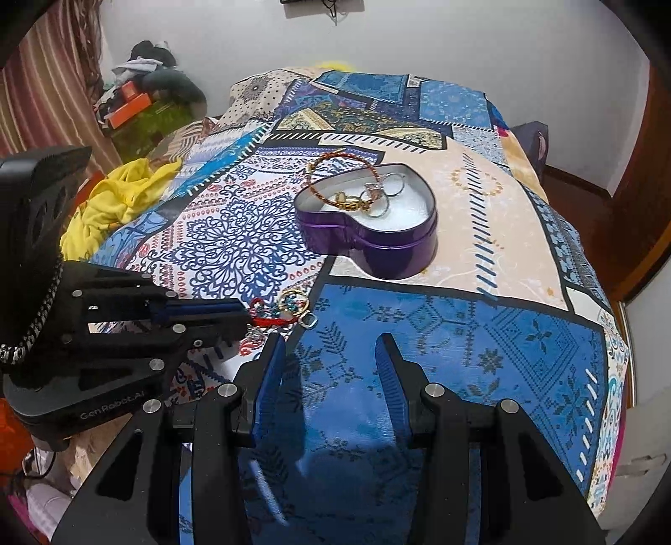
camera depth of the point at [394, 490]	7.7 cm
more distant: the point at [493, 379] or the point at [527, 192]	the point at [527, 192]
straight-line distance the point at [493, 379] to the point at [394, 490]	6.9 cm
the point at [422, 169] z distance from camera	23.9 cm
